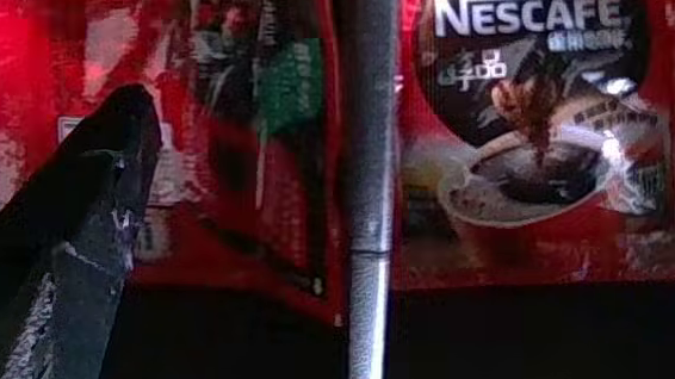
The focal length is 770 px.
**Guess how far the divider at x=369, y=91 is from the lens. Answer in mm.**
101 mm

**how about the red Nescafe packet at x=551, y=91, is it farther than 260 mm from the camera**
no

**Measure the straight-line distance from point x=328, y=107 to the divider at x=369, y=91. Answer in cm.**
4 cm

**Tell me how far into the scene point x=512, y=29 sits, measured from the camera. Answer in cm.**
14 cm

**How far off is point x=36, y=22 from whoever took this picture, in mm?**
137 mm

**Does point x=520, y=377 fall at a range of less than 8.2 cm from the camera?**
no

